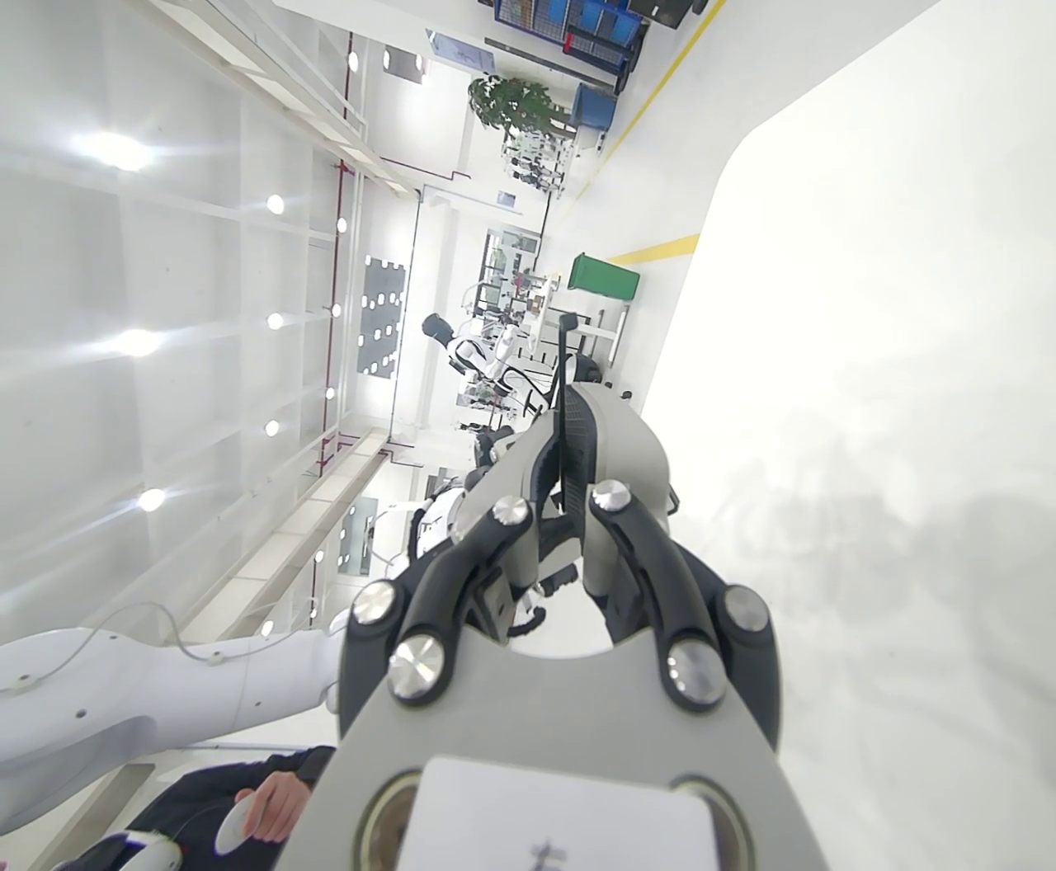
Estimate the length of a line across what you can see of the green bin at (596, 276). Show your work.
Real size ≈ 47.4 cm
Edges: (572, 269), (636, 288)
Size in the image = sqrt((636 - 572)^2 + (288 - 269)^2) = 67 px
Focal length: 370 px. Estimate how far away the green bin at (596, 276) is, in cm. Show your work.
Depth = focal length * real size / size in the image = 370 * 47.4 / 67 = 261.8 cm
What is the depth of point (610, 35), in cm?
374.5
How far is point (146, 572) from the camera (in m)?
3.735
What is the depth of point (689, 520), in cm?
35.9
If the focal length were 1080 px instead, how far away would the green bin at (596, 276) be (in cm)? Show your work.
Depth = focal length * real size / size in the image = 1080 * 47.4 / 67 = 764.1 cm
